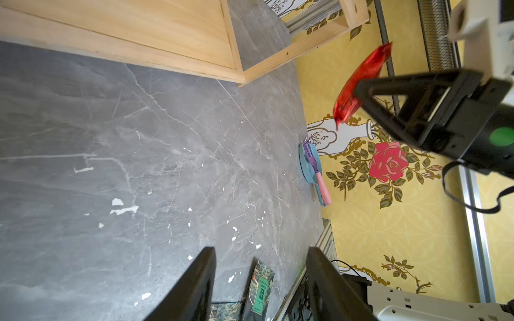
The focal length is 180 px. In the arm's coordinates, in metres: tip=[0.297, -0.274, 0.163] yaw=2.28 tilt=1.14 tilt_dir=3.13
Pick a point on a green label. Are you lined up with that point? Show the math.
Green label: at (257, 308)
Where the gripper would land if lowered straight down: (132, 235)
Gap right in the picture ≈ 0.208 m
Gap up in the picture ≈ -0.127 m
Picture right, in the arm's axes = (cos(yaw), sin(yaw)) = (cos(2.28), sin(2.28)) = (-0.651, 0.759)
Picture up, in the arm's axes = (-sin(yaw), cos(yaw)) = (-0.759, -0.651)
Move = gap right × picture right + gap up × picture up = 0.208 × (-0.651, 0.759) + (-0.127) × (-0.759, -0.651) = (-0.039, 0.241) m
New position = tip + move = (0.297, -0.274) + (-0.039, 0.241) = (0.258, -0.033) m
Distance to move = √((-0.039)² + 0.241²) = 0.244 m
Lined up (within 0.02 m)? 0.244 ≥ 0.02, so no
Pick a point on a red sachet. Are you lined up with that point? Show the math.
Red sachet: at (347, 105)
Where the gripper would land if lowered straight down: (132, 235)
Gap right in the picture ≈ 0.125 m
Gap up in the picture ≈ 0.132 m
Picture right, in the arm's axes = (cos(yaw), sin(yaw)) = (cos(2.28), sin(2.28)) = (-0.651, 0.759)
Picture up, in the arm's axes = (-sin(yaw), cos(yaw)) = (-0.759, -0.651)
Move = gap right × picture right + gap up × picture up = 0.125 × (-0.651, 0.759) + 0.132 × (-0.759, -0.651) = (-0.182, 0.009) m
New position = tip + move = (0.297, -0.274) + (-0.182, 0.009) = (0.115, -0.265) m
Distance to move = √((-0.182)² + 0.009²) = 0.182 m
Lined up (within 0.02 m)? 0.182 ≥ 0.02, so no
